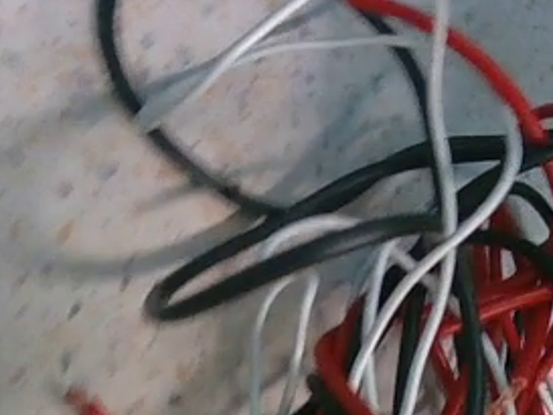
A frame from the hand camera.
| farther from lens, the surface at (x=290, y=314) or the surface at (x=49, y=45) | the surface at (x=290, y=314) |
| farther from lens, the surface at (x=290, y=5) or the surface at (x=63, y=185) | the surface at (x=290, y=5) |
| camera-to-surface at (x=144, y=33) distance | 13.7 cm |
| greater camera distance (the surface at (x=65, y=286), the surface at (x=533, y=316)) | the surface at (x=533, y=316) |
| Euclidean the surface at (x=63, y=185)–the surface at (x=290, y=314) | 5.3 cm |
